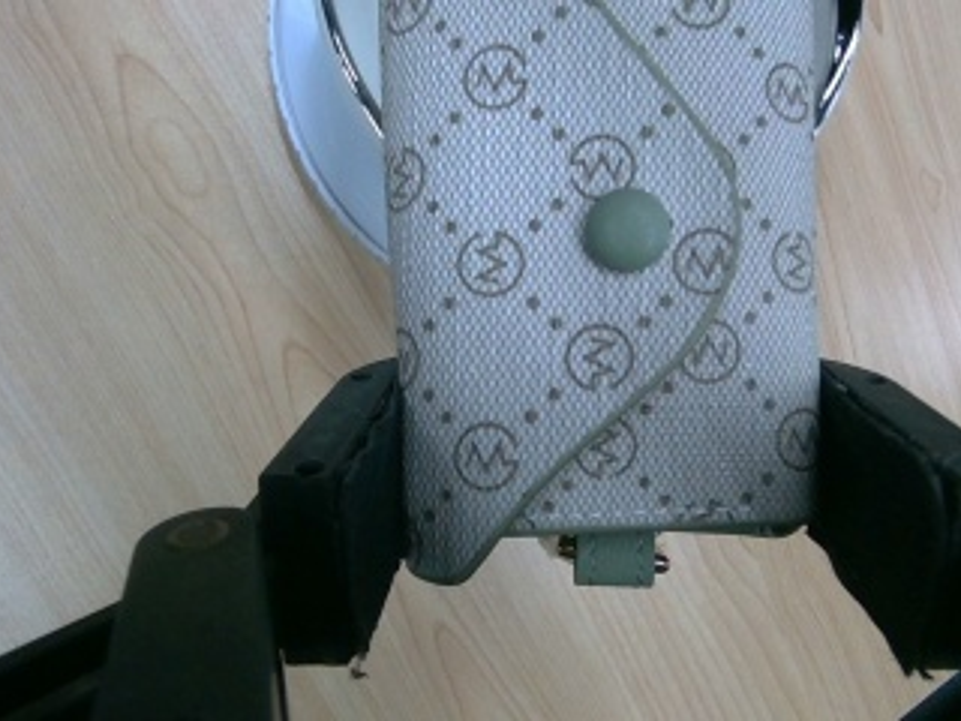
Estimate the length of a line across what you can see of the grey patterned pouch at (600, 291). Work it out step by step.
Real span: about 5.3 cm
Opposite edges: (397, 291), (812, 291)
Span in pixels = 812 - 397 = 415 px
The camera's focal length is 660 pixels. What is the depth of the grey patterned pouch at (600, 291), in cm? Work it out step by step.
Distance = focal length * real span / span in pixels = 660 * 5.3 / 415 = 8.4 cm
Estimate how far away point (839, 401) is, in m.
0.084
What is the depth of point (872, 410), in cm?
7.9
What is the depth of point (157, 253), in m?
0.203
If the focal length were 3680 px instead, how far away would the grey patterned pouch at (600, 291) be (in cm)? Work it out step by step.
Distance = focal length * real span / span in pixels = 3680 * 5.3 / 415 = 47.0 cm
